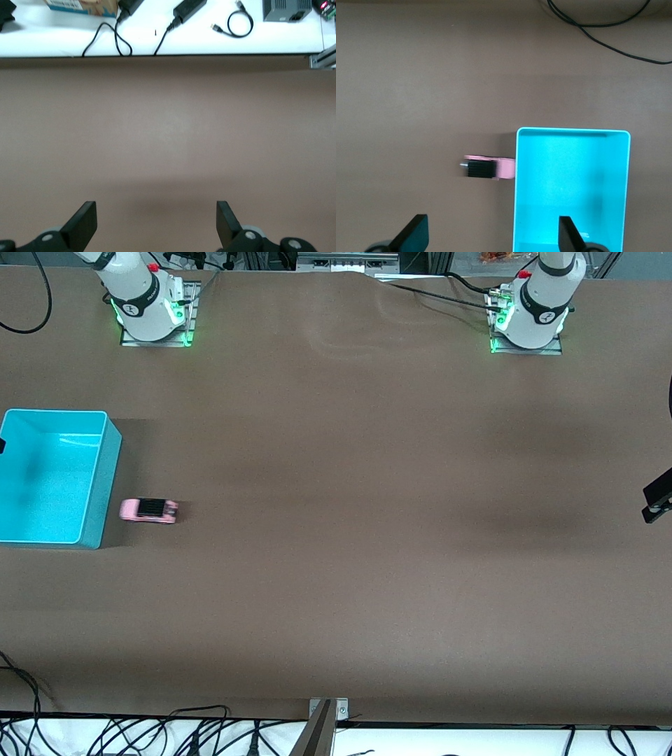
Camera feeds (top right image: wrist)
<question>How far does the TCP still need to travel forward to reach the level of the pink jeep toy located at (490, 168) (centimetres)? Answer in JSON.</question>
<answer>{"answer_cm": 37.0}</answer>
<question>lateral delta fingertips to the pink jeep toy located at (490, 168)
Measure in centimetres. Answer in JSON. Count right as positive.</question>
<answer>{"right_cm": -3.3}</answer>
